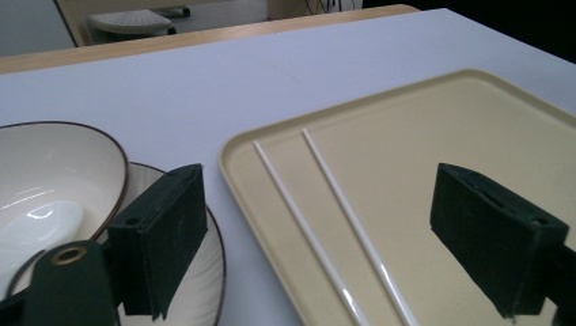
Q: Please identify which of pixel [484, 165] and pixel [213, 245] is nearest the camera.
A: pixel [213, 245]
Q: Along the viewing direction, how far away is the bowl at [61, 177]? In inches, please. Leave out the unit.
A: 7.1
Q: The bowl at [61, 177] is how far from pixel [357, 143]? In inches, please. Leave out the unit.
A: 9.2
Q: Which of pixel [220, 140] and pixel [446, 284] is at the front, depth-wise?
A: pixel [446, 284]
